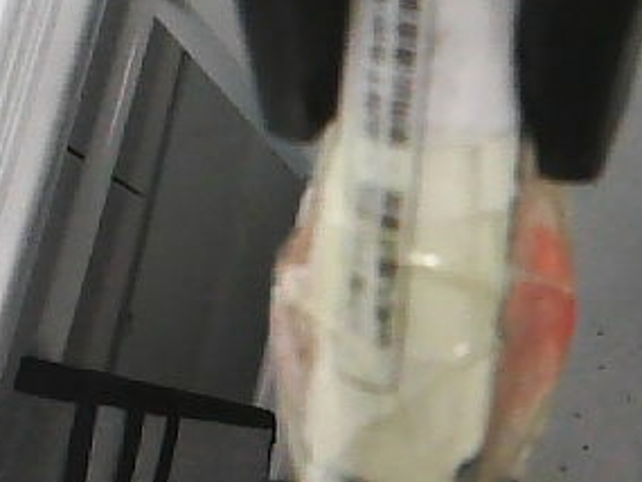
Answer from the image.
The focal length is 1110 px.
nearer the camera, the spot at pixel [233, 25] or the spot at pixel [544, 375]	the spot at pixel [544, 375]
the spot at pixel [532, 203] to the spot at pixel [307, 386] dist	24 millimeters
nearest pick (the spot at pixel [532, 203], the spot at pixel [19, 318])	the spot at pixel [532, 203]
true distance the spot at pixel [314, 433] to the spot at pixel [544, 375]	22 millimeters
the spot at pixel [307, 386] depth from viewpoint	94 millimeters
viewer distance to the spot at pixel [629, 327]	1020 millimeters
